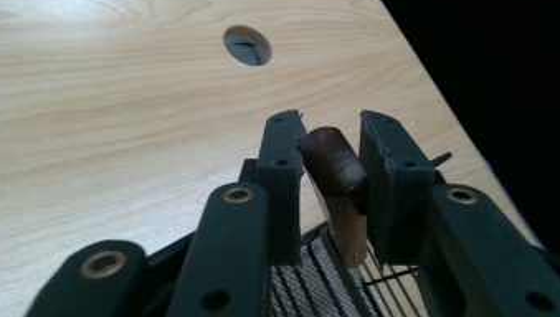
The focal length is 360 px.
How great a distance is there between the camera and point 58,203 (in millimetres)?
223

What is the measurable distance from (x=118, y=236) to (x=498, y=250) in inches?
8.69

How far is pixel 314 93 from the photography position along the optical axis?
35.8 cm

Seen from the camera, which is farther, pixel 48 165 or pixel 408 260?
pixel 48 165

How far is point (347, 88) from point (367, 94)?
1.06 inches

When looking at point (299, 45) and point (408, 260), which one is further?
point (299, 45)

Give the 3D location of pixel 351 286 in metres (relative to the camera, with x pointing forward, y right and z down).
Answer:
(0.244, 0.049, 0.087)

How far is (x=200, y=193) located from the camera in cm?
26.3

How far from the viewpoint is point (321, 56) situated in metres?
0.387

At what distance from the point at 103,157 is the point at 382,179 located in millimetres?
214

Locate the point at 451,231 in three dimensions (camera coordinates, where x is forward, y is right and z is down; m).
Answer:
(0.064, 0.032, 0.014)

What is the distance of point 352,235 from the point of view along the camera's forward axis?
0.334 ft

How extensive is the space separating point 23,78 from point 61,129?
0.044 m

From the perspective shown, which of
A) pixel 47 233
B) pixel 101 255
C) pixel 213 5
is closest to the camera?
pixel 101 255

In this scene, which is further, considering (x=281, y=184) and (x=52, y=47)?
(x=52, y=47)

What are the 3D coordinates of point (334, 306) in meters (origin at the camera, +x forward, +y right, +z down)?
(0.248, 0.038, 0.102)

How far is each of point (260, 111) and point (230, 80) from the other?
39 mm

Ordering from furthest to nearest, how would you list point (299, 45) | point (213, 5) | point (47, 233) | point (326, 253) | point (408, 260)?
point (299, 45)
point (213, 5)
point (326, 253)
point (47, 233)
point (408, 260)

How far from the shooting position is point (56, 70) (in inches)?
10.18

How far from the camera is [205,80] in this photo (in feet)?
1.012

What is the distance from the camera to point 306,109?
1.124 feet

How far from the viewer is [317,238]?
25.8 centimetres

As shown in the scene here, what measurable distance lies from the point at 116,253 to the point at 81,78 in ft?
0.791
